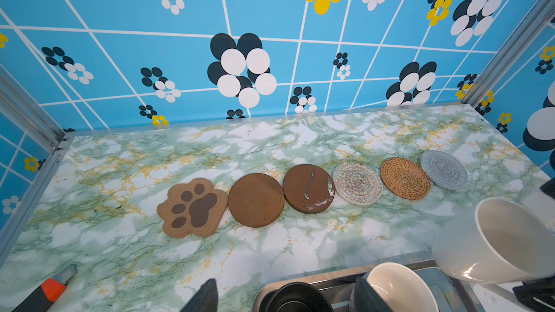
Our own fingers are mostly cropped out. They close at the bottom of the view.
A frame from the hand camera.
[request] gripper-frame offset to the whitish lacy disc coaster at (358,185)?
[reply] Right 16.2 centimeters, then down 13.6 centimeters, then forward 31.5 centimeters
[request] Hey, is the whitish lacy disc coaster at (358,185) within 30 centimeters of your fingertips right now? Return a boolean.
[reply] False
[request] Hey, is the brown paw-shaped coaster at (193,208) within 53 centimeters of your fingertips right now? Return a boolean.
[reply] True
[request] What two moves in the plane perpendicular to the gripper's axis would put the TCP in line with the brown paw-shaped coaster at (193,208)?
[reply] Left 16.8 centimeters, then down 14.6 centimeters
